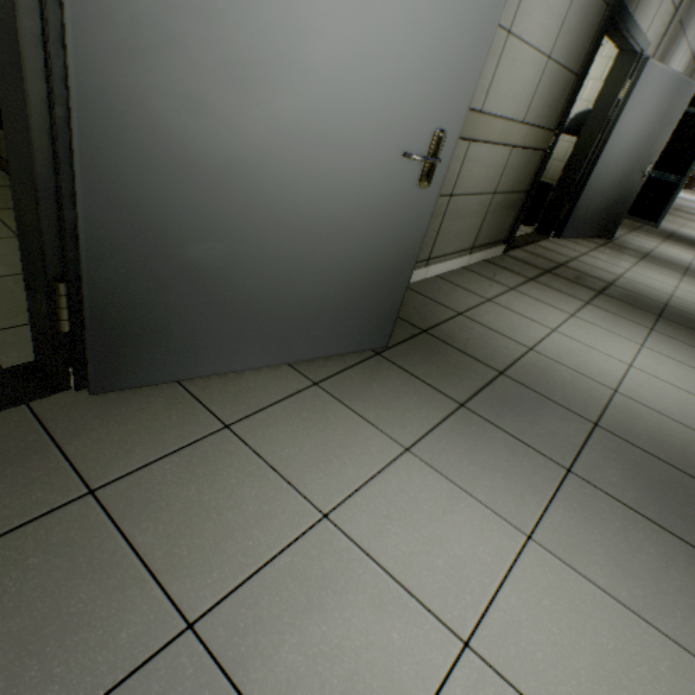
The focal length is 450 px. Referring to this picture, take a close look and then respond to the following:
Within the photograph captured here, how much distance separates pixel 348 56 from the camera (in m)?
1.44

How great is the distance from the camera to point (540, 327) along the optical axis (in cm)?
328

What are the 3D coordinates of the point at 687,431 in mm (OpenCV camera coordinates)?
(1756, 441, 2485)

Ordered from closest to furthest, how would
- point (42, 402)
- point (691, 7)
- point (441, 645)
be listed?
point (441, 645)
point (42, 402)
point (691, 7)

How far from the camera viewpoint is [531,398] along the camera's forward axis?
7.81 ft

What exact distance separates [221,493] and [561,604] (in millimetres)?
1071

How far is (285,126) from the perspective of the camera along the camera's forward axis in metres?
1.44

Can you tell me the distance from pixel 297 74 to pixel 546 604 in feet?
5.77

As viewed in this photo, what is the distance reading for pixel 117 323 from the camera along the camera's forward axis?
4.78 feet

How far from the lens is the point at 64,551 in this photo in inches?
43.2

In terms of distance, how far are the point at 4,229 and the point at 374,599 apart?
2.90 m

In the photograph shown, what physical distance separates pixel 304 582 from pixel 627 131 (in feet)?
21.1

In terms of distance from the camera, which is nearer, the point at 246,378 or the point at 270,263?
the point at 270,263

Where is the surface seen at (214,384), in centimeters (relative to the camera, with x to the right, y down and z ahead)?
(-56, 15, 182)

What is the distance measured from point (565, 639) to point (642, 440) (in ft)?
4.45

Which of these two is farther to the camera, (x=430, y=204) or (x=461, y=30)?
(x=430, y=204)

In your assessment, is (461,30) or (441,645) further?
(461,30)

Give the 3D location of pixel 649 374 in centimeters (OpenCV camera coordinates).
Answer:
(191, 17, 302)

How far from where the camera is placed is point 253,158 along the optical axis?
4.69 feet

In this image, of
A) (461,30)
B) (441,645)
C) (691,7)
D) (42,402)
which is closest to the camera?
(441,645)

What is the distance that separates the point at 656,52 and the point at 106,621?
24.2 feet

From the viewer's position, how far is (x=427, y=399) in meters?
2.13

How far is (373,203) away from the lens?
71.6 inches
